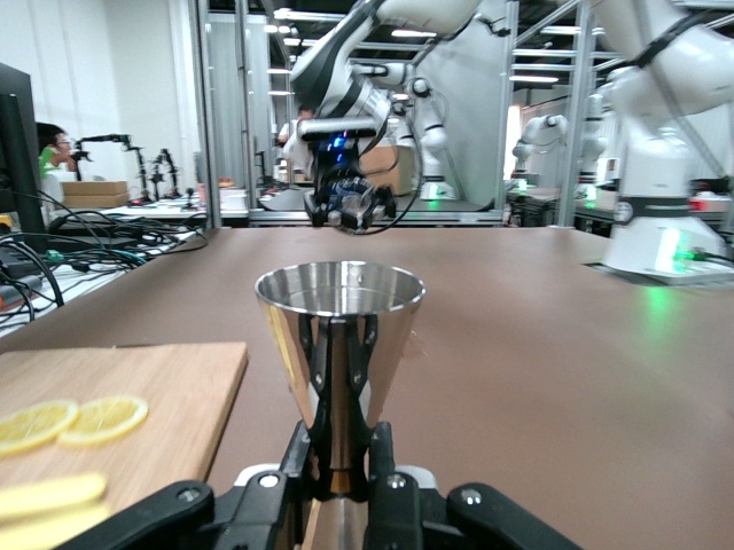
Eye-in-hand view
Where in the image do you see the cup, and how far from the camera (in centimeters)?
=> (341, 334), 11.1 centimetres
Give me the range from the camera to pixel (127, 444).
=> 29.8 centimetres, roughly.
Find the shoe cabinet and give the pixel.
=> I can't tell, because I don't see any shoe cabinet.
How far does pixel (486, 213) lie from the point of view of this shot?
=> Maybe 213.2 centimetres.
